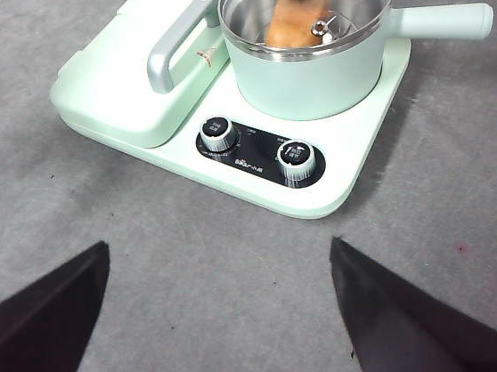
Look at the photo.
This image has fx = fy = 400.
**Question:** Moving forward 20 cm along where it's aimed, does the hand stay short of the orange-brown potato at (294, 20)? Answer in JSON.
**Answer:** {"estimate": true}

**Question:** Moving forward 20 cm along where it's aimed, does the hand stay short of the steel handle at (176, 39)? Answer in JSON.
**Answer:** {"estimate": true}

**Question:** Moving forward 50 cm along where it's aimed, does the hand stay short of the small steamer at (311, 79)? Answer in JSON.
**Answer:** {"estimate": false}

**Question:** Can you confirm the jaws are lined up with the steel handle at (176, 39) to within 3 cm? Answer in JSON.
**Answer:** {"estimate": false}

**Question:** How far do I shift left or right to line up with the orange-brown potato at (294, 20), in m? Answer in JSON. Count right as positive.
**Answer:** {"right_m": 0.068}

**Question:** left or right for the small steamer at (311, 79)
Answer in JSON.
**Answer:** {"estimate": "right"}

